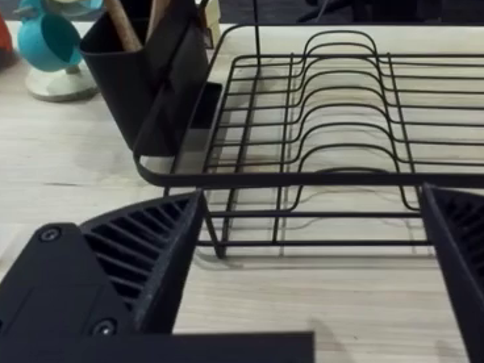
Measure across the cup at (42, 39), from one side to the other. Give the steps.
Actual span ≈ 5.7 cm
Opposite edges: (25, 59), (63, 17)
Span in pixels = √((63 - 25)² + (59 - 17)²) = 57 px
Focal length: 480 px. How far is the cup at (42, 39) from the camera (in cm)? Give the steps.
Depth = focal length · actual span / span in pixels = 480 · 5.7 / 57 = 48.0 cm
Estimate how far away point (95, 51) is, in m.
0.361
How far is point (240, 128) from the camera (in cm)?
46.4
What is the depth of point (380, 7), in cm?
269.9
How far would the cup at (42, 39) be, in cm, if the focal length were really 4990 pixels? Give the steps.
Depth = focal length · actual span / span in pixels = 4990 · 5.7 / 57 = 499.0 cm
